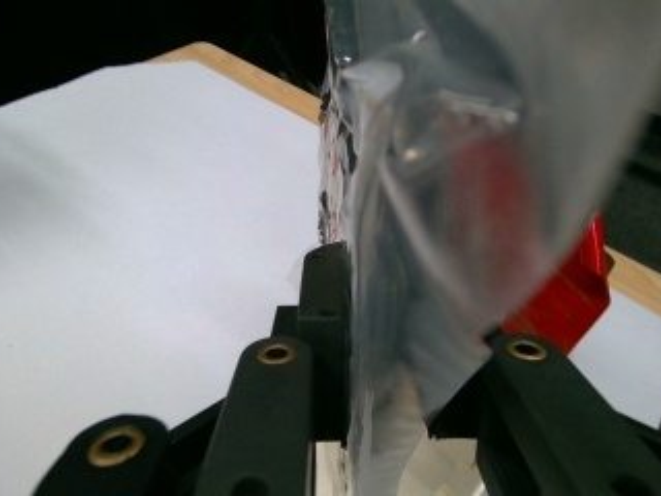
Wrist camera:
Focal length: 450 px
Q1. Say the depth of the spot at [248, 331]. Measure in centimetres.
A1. 37.7 cm.

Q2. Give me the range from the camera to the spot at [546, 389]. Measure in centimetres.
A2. 6.4 cm.

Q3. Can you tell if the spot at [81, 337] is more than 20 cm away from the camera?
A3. Yes.

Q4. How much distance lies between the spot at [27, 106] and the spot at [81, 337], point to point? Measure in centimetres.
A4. 38.3 cm.

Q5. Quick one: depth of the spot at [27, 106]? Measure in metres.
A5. 0.582 m.

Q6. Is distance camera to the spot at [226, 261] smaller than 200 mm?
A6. No.

